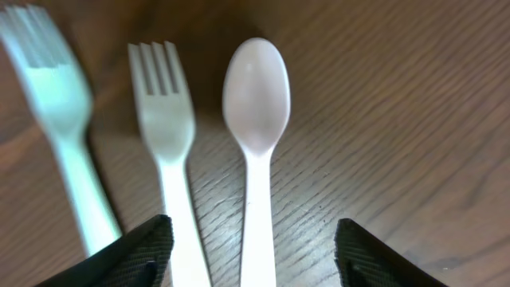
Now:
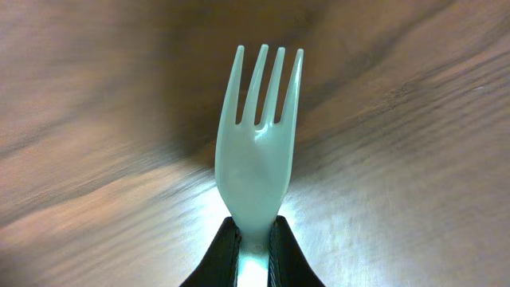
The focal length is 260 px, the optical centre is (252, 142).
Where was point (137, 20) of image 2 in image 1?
out of view
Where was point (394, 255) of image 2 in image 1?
[220, 184]
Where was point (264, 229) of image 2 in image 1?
moved
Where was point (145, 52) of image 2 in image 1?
out of view
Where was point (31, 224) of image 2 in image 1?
out of view
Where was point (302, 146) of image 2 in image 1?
[109, 106]
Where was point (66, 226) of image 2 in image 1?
out of view
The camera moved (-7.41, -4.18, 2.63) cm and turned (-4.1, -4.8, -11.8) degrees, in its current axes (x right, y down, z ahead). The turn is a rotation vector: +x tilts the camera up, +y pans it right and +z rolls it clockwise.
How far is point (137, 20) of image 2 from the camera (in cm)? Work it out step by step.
Same point in image 1: out of view, so can't triangulate
Depth ~ 9.3 cm
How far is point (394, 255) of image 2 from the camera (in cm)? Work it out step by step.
Same point in image 1: (220, 184)
Lens distortion: small
Without the rotation = (220, 184) rotated by (4.1, 4.8, 11.8) degrees = (236, 160)
Shift in x = 236 - 394 = -158 px
Pixels from centre = 236 - 252 = -16 px
Depth = (focal length * move right - pixels from centre * move ahead) / shift = (260 * (-7.41) - (-16) * 2.63) / (-158) = (-1926.6 - (-42.08)) / (-158) = -1884.52 / (-158) = 11.9 cm
